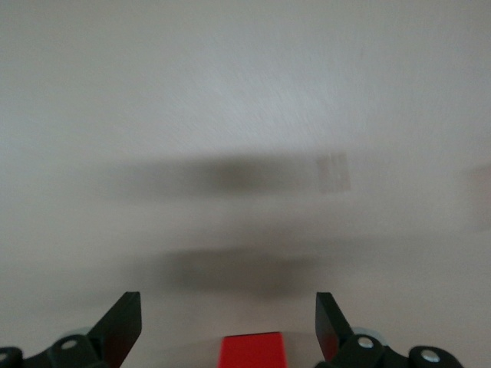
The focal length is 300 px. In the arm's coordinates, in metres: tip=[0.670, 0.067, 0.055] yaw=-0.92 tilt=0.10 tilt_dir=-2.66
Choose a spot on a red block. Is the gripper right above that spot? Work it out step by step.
Red block: pixel (258, 350)
Spot straight below the gripper: (236, 250)
Error right in the picture ~ 0.016 m
Error up in the picture ~ -0.076 m
Picture right, in the arm's axes = (cos(yaw), sin(yaw)) = (cos(-0.92), sin(-0.92)) = (0.606, -0.796)
Picture up, in the arm's axes = (-sin(yaw), cos(yaw)) = (0.796, 0.606)
Move = error right * picture right + error up * picture up = 0.016 * (0.606, -0.796) + (-0.076) * (0.796, 0.606) = (-0.051, -0.059) m
New position = tip + move = (0.670, 0.067) + (-0.051, -0.059) = (0.619, 0.008) m
Length of the move = sqrt((-0.051)**2 + (-0.059)**2) = 0.078 m
Lined up (within 0.02 m)? 0.078 >= 0.02, so no
